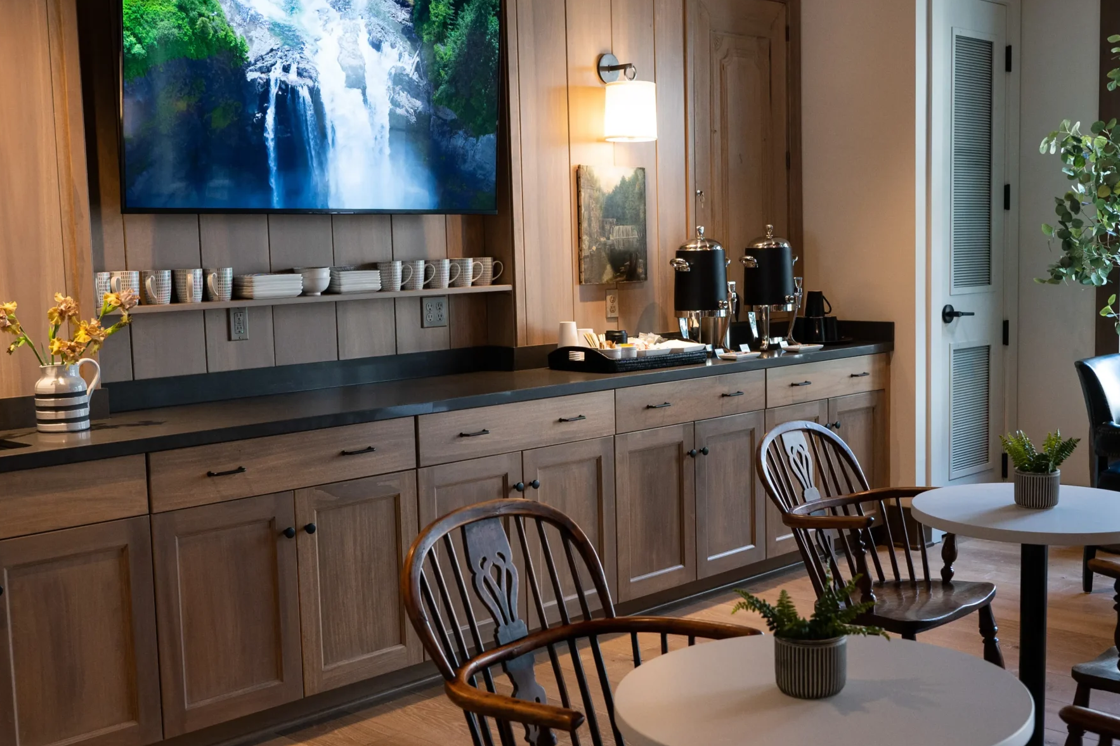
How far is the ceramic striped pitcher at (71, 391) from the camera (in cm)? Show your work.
Endpoints: (80, 359), (80, 432)
Physical size ≈ 19.0 cm
Size in pixels = 432 − 359 = 73 px
Focal length ≈ 1280 px
Distance from the camera = focal length × physical size / size in pixels = 1280 × 19.0 / 73 = 333.2 cm
